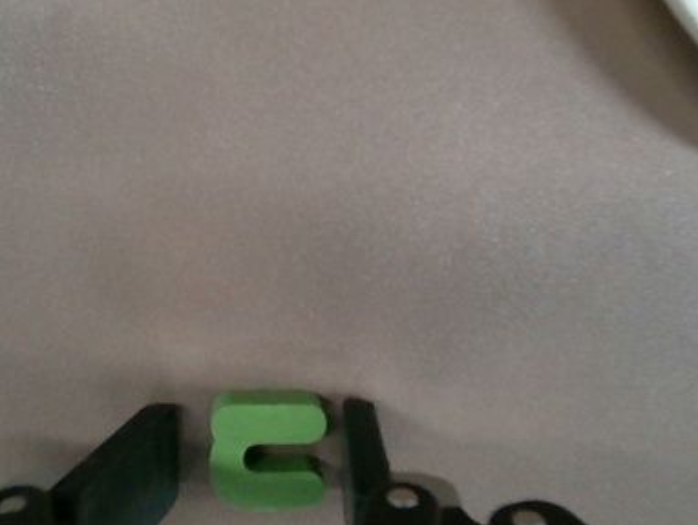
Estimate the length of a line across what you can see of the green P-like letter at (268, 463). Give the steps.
Actual size ~ 2.5 cm
Edges: (268, 392), (268, 509)
Size in pixels = 509 - 392 = 117 px
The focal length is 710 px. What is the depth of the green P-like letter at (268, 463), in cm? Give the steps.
Depth = focal length * actual size / size in pixels = 710 * 2.5 / 117 = 15.2 cm
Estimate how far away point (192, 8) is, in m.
0.144
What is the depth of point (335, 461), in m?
0.154
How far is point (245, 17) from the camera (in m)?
0.145
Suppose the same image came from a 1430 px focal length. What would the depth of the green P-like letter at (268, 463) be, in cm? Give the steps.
Depth = focal length * actual size / size in pixels = 1430 * 2.5 / 117 = 30.6 cm
